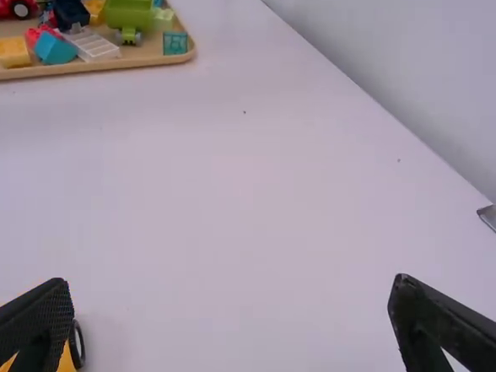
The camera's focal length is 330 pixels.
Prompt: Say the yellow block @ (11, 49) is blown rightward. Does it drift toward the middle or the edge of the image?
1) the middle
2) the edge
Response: 1

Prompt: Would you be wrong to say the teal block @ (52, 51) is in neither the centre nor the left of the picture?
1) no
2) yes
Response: 2

